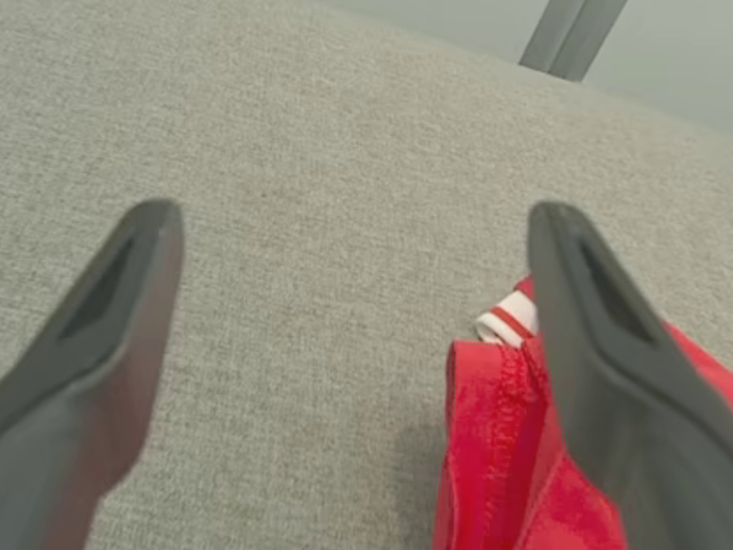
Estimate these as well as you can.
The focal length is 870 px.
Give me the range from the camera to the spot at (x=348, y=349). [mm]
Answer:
About 261 mm
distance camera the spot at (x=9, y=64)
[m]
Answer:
About 0.304 m
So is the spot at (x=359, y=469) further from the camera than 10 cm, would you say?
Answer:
Yep
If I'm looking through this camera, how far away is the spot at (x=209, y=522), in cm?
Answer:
About 20.9 cm
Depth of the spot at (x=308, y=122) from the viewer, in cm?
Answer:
About 34.2 cm
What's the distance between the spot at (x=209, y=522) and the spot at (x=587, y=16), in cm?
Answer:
About 61.4 cm
